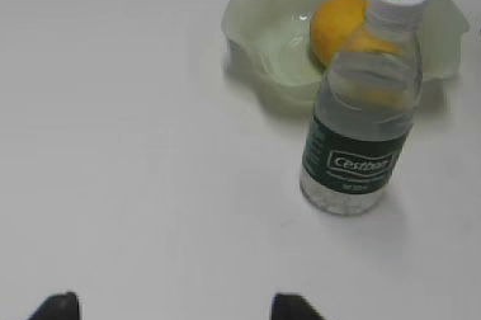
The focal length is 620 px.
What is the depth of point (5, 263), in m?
0.42
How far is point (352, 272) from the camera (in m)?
0.42
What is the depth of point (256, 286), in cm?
41.4
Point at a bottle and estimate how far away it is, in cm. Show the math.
Pixel: (366, 104)
Opposite edges: (322, 81), (415, 106)
Apparent size = √((415 - 322)² + (106 - 81)²) = 96 px
Physical size ≈ 5.9 cm
Distance = focal length × physical size / apparent size = 620 × 5.9 / 96 = 38.1 cm
